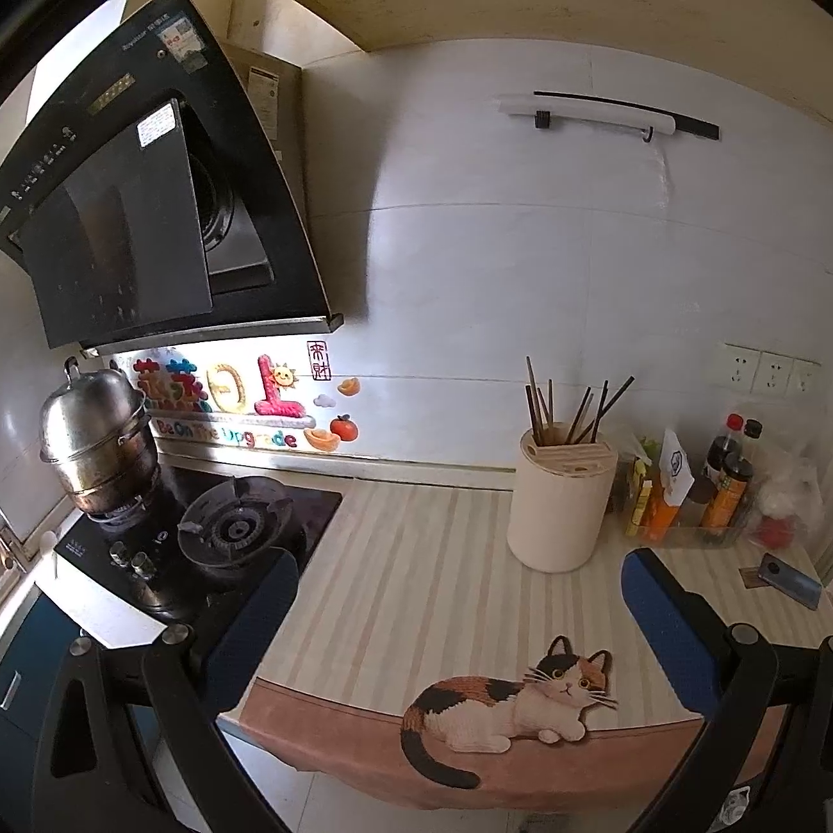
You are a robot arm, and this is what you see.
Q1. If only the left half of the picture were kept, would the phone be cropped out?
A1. Yes

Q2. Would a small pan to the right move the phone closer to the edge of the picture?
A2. No

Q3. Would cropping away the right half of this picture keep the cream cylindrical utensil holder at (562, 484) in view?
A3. No

